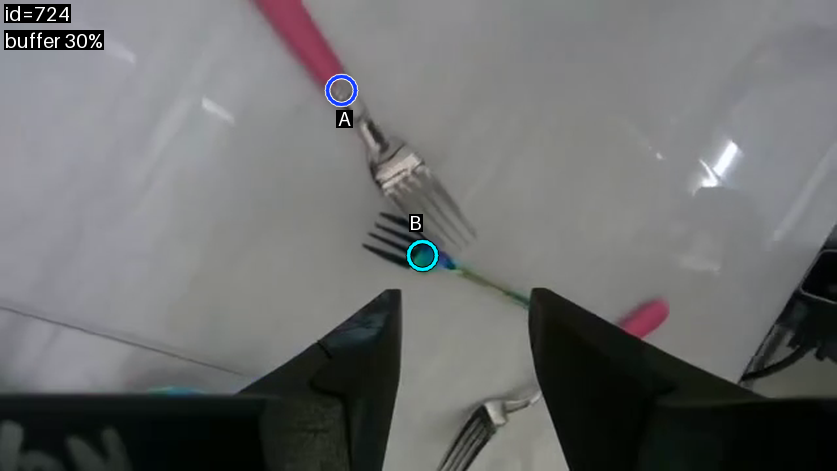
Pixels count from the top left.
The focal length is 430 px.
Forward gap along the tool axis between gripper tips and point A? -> 10.8 centimetres
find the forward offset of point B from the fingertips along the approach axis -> 11.3 centimetres
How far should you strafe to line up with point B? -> 1.1 centimetres left
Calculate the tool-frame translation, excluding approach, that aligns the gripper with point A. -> 4.7 centimetres left; 5.4 centimetres up
